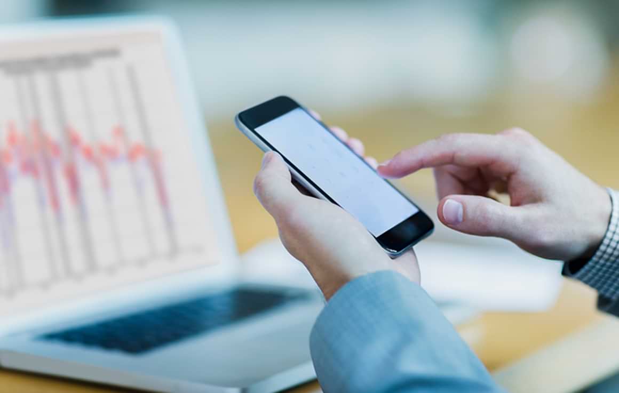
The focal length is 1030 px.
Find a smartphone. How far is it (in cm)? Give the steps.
Position in the image: (335, 172)
Opposite edges: (254, 107), (421, 239)
Span in pixels = √((421 − 254)² + (239 − 107)²) = 213 px
Actual span ≈ 12.3 cm
Distance from the camera = focal length × actual span / span in pixels = 1030 × 12.3 / 213 = 59.5 cm
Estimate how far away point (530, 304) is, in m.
0.724
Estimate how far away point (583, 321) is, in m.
0.693
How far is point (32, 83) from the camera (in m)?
0.703
